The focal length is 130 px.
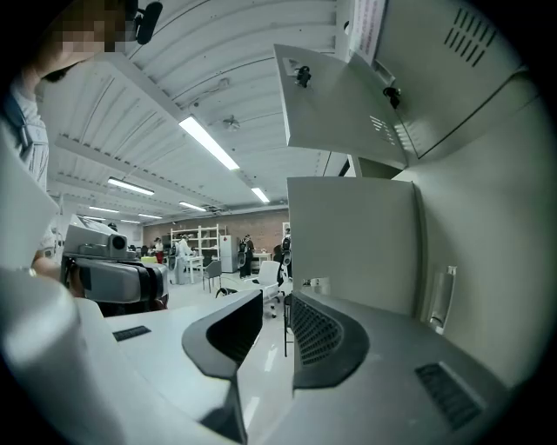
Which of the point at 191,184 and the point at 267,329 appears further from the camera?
the point at 191,184

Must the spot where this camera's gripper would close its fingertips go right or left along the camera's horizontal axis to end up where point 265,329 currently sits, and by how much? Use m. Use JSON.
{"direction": "left", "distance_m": 0.164}

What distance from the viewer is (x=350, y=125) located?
0.169m

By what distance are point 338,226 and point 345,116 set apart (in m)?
0.186

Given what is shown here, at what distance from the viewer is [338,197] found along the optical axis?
0.182m

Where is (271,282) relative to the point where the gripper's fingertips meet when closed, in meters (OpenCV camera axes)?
(-0.068, 0.923, 2.093)

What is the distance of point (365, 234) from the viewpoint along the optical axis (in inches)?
6.88

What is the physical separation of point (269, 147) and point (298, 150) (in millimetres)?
569

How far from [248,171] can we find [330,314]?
3243 millimetres

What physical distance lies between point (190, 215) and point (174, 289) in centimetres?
304.4

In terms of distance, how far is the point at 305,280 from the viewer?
0.565 ft

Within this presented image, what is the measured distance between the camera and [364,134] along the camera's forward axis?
0.173 meters

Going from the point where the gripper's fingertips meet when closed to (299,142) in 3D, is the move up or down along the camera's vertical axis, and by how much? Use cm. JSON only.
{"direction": "up", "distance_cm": 16.2}

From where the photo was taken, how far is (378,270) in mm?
168

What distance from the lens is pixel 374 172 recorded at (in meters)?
0.427

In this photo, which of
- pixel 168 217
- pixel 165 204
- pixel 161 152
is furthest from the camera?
pixel 168 217

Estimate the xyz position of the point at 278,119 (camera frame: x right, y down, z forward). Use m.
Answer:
(0.037, -1.482, 1.545)

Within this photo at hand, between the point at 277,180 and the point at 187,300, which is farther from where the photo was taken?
the point at 277,180

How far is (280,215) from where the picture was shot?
16.397 ft

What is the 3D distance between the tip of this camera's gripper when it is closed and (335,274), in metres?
0.112

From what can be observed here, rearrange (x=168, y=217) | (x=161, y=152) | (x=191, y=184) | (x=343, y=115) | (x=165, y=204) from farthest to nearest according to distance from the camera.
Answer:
(x=168, y=217)
(x=165, y=204)
(x=191, y=184)
(x=161, y=152)
(x=343, y=115)

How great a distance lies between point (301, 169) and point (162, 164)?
121.68 inches

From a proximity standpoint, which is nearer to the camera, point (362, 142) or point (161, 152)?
point (362, 142)

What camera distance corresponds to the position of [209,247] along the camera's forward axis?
15.848 feet

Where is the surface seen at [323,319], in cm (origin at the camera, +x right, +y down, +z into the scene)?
(2.7, 5.4, 6.5)

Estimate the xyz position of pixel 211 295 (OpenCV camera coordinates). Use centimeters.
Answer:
(-157.1, 166.7, 279.5)

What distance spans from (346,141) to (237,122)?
1519mm
